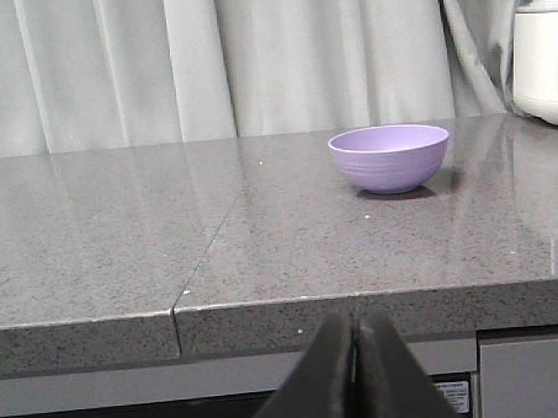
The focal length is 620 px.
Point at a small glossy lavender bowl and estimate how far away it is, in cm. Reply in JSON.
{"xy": [386, 160], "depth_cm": 63.1}
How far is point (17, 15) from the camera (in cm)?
100.3
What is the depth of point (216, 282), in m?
0.50
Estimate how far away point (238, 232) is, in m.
0.61
